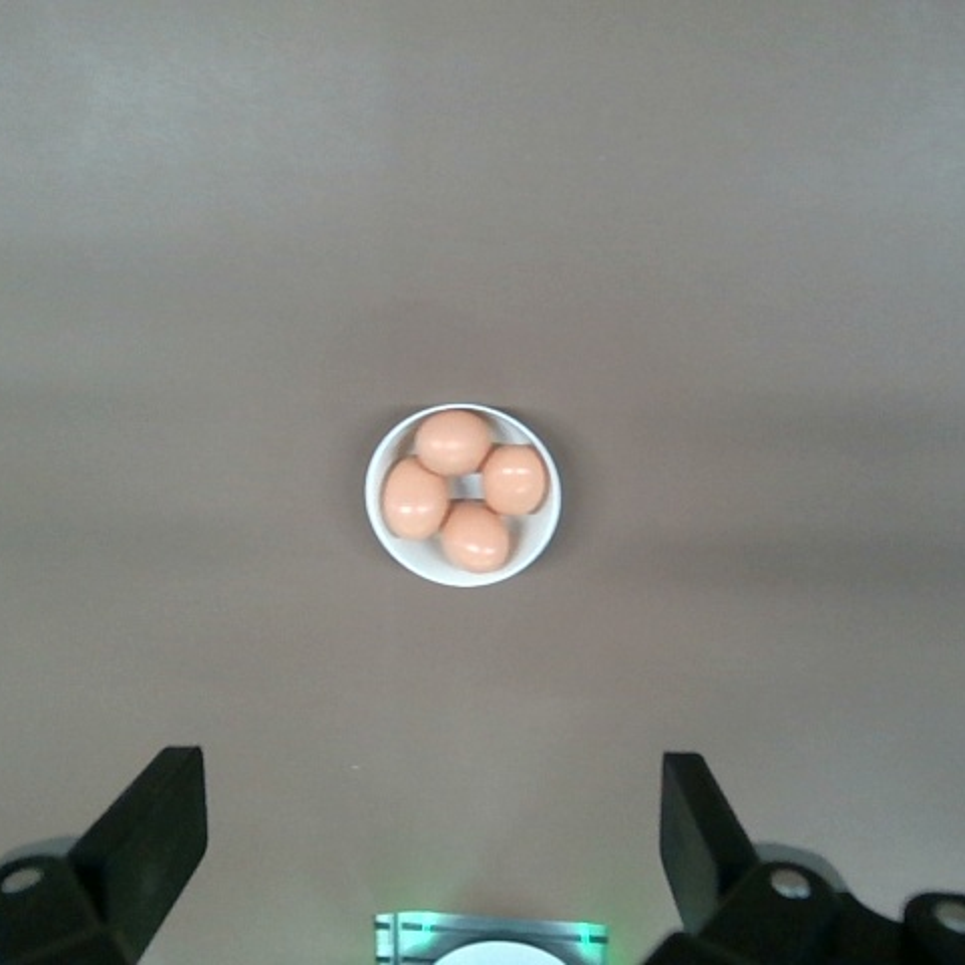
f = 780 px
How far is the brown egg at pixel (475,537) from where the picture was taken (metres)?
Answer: 0.484
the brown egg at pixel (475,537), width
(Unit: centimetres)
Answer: 4.4
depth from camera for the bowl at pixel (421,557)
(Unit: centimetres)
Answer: 50.0
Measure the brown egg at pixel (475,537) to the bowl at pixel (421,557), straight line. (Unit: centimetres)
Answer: 4.1
